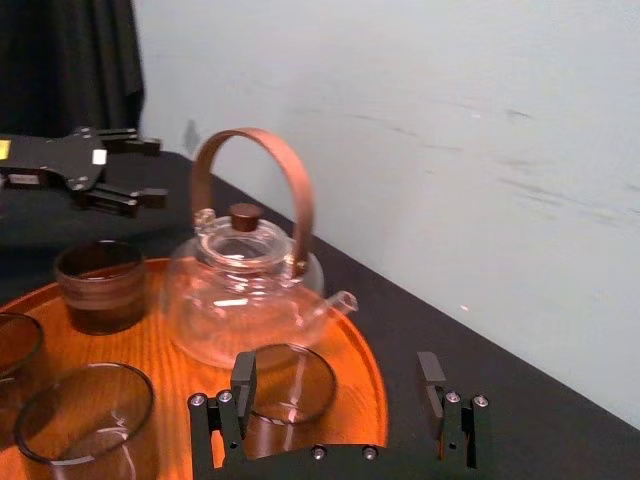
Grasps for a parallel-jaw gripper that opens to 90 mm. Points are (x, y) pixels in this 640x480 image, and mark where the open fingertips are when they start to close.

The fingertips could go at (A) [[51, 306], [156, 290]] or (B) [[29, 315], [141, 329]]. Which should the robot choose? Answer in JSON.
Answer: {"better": "A", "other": "slips"}

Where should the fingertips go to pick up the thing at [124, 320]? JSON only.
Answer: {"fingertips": [[45, 296], [158, 279]]}

